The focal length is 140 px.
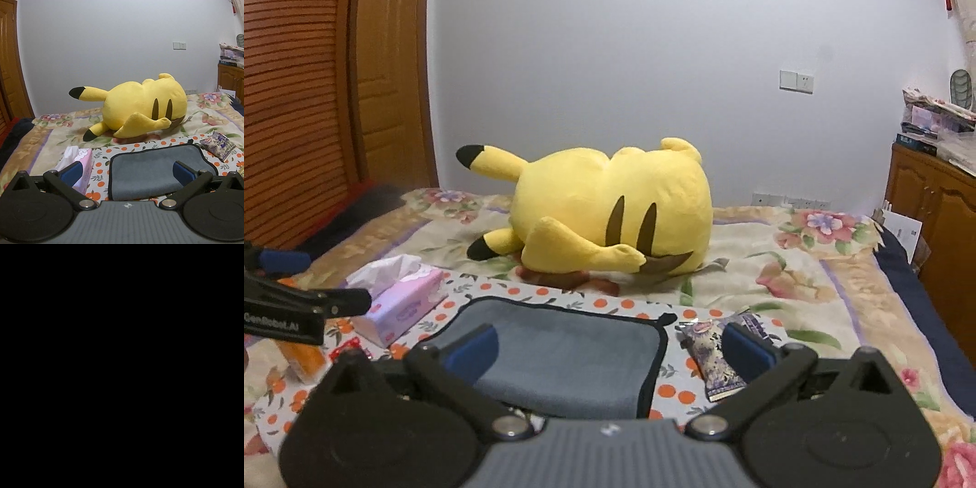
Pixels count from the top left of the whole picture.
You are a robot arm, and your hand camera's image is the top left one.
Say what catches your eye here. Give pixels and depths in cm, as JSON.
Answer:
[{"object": "pink tissue box", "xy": [87, 167], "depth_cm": 37.6}, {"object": "grey towel", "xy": [152, 167], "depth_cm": 38.7}, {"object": "orange-dotted cloth", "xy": [142, 145], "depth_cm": 51.2}, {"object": "big yellow plush toy", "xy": [142, 109], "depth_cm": 56.3}, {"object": "purple snack packet", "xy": [219, 144], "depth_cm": 39.4}]

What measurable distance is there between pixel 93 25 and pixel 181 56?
1.102 meters

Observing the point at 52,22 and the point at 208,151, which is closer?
the point at 208,151

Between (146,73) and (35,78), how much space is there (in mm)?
1408

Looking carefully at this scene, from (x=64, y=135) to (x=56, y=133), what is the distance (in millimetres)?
58

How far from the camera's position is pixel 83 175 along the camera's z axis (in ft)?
1.124

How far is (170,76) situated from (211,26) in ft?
5.016

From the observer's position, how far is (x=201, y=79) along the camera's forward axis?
61.95 inches

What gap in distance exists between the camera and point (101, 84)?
5.248ft

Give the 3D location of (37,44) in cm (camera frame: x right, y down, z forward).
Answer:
(-106.6, -98.0, 130.9)

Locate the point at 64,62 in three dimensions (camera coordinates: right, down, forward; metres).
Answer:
(-0.690, -0.710, 1.454)

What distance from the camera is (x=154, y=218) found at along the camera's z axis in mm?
47

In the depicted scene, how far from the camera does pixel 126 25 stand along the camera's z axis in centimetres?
129.9

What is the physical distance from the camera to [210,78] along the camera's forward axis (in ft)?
5.117

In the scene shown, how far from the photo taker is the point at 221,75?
1.442 m

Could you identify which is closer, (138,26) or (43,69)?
(138,26)

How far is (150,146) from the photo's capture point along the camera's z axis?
0.503 m

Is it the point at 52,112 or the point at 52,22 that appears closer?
the point at 52,22
